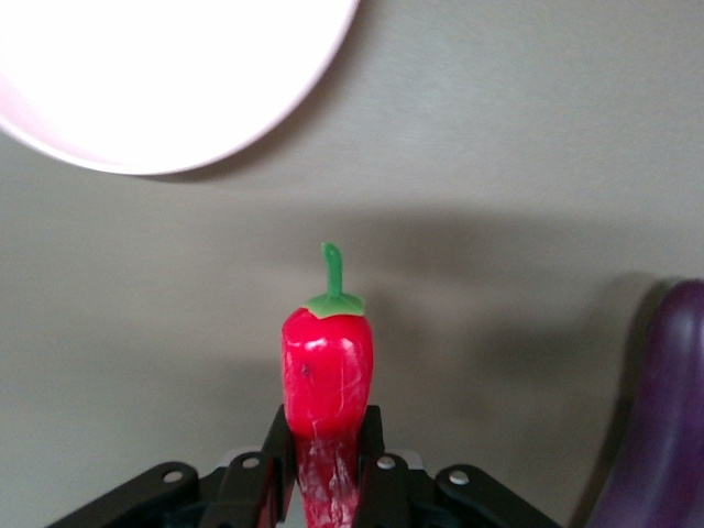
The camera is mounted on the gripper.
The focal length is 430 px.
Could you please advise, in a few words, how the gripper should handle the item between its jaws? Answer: Grip gently and keep it steady.
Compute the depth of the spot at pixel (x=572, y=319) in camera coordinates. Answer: 19.5 cm
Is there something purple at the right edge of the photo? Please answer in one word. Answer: Yes
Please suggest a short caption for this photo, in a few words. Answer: Gripper holding a red toy pepper
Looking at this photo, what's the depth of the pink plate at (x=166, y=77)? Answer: 18.5 cm
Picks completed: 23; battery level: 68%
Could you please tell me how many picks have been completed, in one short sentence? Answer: 23 picks have been completed.
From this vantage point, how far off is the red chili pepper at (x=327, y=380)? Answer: 12.1 cm
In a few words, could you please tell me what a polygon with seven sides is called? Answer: A heptagon
